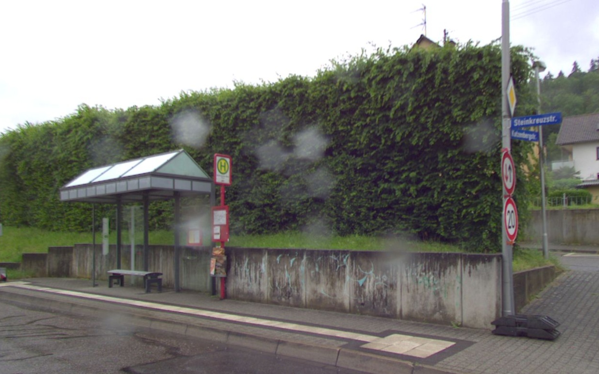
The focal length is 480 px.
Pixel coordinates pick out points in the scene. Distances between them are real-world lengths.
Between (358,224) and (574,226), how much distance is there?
9.05 m

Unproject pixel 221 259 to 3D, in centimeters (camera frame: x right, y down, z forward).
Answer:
(-162, 147, 997)

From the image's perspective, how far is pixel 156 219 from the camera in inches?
623

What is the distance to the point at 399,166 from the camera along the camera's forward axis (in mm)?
9915

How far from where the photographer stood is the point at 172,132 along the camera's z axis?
1485cm

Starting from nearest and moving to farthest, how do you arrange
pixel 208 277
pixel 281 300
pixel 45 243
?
pixel 281 300 → pixel 208 277 → pixel 45 243

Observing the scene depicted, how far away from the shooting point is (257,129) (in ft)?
41.2

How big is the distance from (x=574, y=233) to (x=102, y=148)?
16.2 metres

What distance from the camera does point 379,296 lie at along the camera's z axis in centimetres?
776

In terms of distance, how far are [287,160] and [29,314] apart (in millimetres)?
6579

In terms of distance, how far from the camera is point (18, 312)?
10065 mm

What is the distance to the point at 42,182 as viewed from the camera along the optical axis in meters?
19.9

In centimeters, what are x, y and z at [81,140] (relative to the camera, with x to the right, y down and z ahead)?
(-782, -160, 1772)

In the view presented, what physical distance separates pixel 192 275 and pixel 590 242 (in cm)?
1253

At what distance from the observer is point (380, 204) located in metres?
10.3

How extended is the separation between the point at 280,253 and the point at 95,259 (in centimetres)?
832

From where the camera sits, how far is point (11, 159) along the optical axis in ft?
69.9

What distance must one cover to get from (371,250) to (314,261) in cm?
120

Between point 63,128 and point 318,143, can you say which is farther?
point 63,128

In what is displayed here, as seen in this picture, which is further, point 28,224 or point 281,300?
point 28,224

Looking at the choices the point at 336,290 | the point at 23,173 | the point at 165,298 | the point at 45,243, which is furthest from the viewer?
the point at 23,173

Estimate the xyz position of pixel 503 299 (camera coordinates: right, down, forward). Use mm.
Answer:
(2875, 1535, 6599)

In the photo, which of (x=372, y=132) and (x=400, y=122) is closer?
(x=400, y=122)
